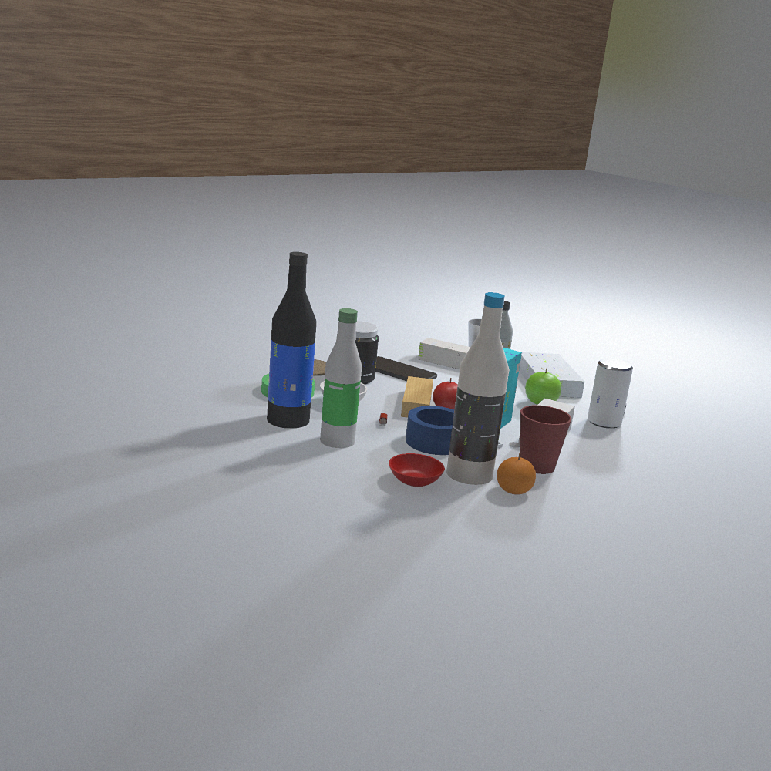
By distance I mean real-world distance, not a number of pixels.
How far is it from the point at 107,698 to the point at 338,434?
2.219 ft

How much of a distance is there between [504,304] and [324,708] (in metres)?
1.049

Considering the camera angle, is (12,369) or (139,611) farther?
(12,369)

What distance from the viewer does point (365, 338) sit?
1.758 meters

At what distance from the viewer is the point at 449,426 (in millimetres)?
1505

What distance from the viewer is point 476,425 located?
4.528 feet

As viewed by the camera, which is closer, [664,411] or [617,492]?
[617,492]

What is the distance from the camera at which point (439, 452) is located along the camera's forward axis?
4.948 ft

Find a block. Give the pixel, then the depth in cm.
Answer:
(416, 394), 168.7 cm

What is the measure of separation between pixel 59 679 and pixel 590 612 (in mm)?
620

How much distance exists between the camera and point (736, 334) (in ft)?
8.075

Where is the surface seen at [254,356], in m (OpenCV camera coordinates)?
(-0.280, -0.062, 1.896)

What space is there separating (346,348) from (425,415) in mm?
216

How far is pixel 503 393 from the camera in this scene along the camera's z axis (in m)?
1.381

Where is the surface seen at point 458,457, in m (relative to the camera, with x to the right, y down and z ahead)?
(0.115, 0.114, 1.409)

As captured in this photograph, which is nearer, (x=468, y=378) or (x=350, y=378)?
(x=468, y=378)

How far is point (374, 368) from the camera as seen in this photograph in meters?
1.801

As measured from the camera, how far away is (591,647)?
3.411ft

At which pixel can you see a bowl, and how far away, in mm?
(415, 469), 1432 mm
